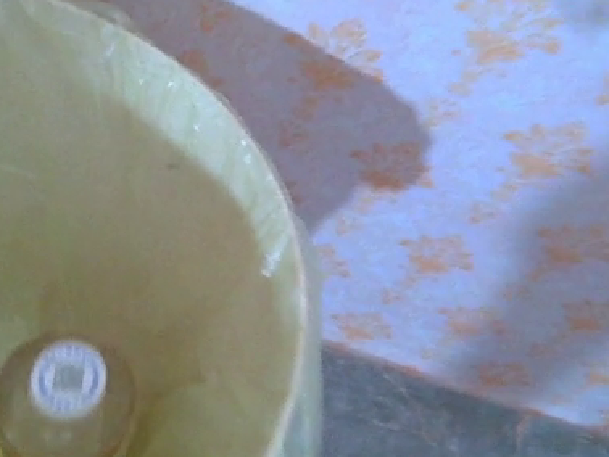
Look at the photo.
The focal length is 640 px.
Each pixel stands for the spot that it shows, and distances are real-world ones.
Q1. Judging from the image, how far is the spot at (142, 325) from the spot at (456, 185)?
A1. about 215 millimeters

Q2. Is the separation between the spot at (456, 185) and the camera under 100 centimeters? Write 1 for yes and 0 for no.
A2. 1

